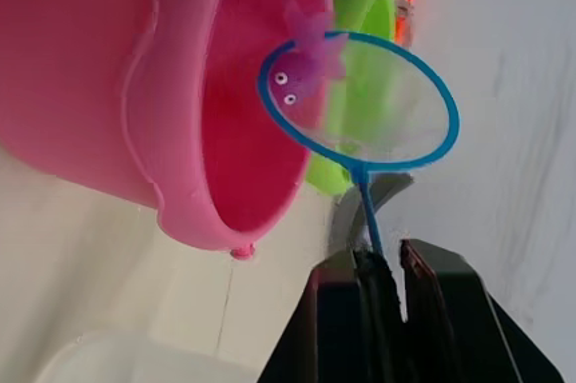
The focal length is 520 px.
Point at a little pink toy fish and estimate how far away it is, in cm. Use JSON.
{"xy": [314, 60], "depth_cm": 17.1}
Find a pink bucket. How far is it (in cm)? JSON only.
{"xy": [112, 43], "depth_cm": 11.9}
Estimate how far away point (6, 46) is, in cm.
13.0
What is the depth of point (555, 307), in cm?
66.7
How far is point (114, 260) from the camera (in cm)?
23.2
